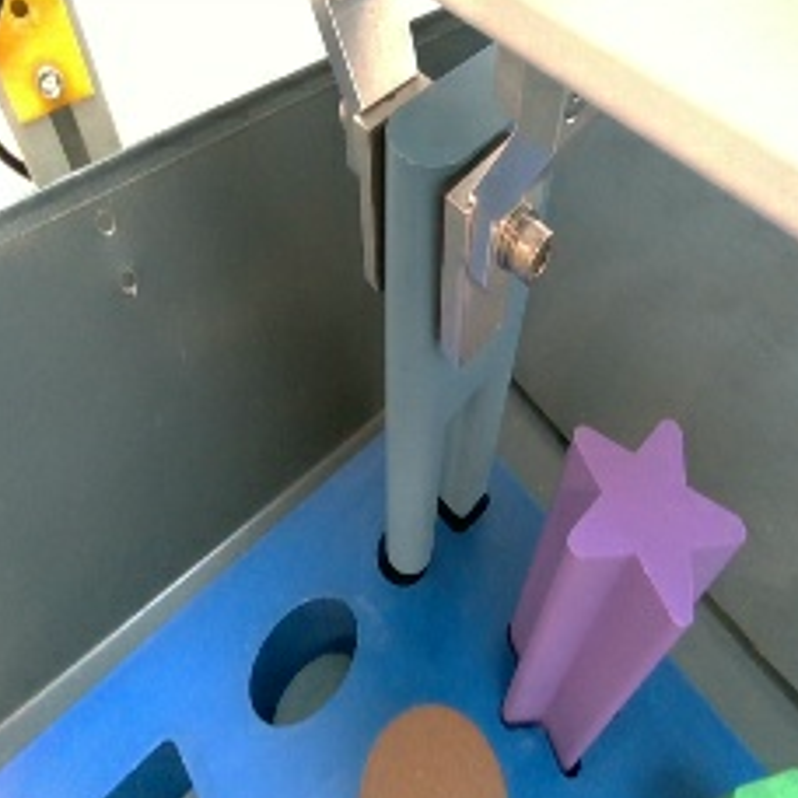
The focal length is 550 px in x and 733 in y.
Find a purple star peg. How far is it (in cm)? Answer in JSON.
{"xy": [628, 554], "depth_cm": 12.7}
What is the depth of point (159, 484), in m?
0.256
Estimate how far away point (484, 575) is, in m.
0.231
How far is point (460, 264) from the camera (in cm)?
12.6
